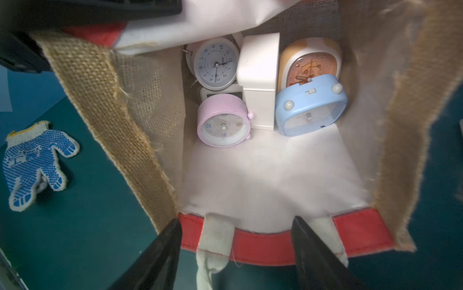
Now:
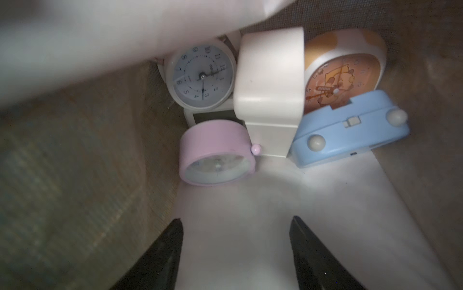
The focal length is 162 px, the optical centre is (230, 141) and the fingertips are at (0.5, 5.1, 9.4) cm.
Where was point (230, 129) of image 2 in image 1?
[233, 100]
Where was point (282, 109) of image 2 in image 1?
[265, 77]
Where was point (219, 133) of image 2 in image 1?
[226, 101]
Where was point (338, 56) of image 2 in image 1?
[308, 53]
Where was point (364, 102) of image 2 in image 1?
[319, 80]
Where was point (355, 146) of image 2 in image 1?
[312, 106]
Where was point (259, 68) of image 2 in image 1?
[252, 54]
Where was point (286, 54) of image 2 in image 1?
[269, 46]
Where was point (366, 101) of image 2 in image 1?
[320, 80]
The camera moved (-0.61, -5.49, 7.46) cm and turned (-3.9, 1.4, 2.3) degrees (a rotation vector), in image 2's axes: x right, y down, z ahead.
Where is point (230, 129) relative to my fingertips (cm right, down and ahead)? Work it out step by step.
Same point in image 1: (233, 100)
Lens distortion: small, but non-square pixels can throw off triangulation
Depth ≈ 16.2 cm
Right of the camera = (x - centre x) · depth / focal length = (230 - 230) · 16.2 / 162 = 0.0 cm
Down from the camera = (y - centre y) · depth / focal length = (129 - 141) · 16.2 / 162 = -1.2 cm
From the fingertips = (right, down, depth) - fingertips = (0.0, -1.2, 16.2) - (0.5, 5.1, 9.4) = (-0.5, -6.3, 6.8) cm
Between the fingers? no
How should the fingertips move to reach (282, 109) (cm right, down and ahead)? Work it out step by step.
Same point in image 1: (265, 77)
Lens distortion: small, but non-square pixels can throw off triangulation
Depth ≈ 10.1 cm
Right of the camera = (x - centre x) · depth / focal length = (282 - 230) · 10.1 / 162 = 3.2 cm
Down from the camera = (y - centre y) · depth / focal length = (109 - 141) · 10.1 / 162 = -2.0 cm
From the fingertips = (right, down, depth) - fingertips = (3.2, -2.0, 10.1) - (0.5, 5.1, 9.4) = (2.7, -7.1, 0.7) cm
Between the fingers? no
